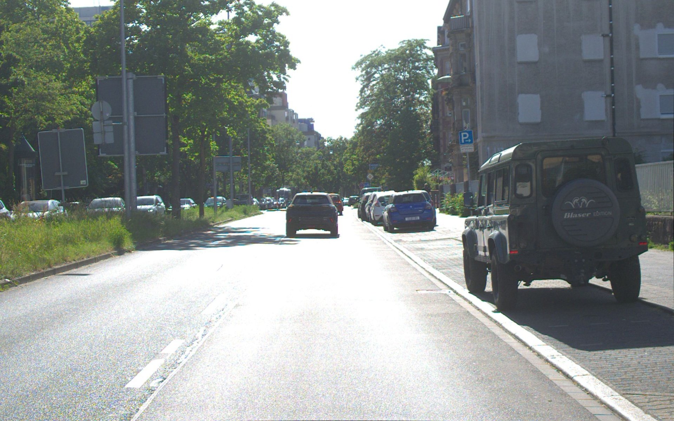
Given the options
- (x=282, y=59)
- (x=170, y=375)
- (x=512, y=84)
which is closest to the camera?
(x=170, y=375)

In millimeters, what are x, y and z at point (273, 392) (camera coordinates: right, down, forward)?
(-459, 1393, 9043)

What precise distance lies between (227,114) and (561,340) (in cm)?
4967

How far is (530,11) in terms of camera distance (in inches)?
2859

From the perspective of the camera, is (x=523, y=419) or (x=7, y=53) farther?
(x=7, y=53)

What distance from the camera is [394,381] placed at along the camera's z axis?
9.53 meters

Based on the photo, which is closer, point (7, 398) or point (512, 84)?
point (7, 398)

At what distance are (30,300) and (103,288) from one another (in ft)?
5.49

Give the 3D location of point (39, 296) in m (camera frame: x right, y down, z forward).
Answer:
(-4.32, 1.31, 17.58)

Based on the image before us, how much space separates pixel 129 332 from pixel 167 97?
98.4 feet

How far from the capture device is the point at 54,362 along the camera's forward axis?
1086 cm

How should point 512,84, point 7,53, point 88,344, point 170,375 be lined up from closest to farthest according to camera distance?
point 170,375 → point 88,344 → point 7,53 → point 512,84

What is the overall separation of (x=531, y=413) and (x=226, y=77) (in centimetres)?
4306

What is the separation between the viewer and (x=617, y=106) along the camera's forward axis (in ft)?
238

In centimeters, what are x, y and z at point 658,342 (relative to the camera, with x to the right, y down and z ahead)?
(311, 130, 1155)

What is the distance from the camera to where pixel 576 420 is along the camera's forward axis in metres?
8.07

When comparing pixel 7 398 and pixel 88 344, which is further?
pixel 88 344

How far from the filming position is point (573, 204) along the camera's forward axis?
13.8m

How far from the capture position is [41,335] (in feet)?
41.6

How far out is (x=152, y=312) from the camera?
49.6ft

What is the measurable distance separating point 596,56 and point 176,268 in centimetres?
5335

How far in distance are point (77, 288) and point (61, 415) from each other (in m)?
11.1

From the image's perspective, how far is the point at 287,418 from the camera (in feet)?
26.5
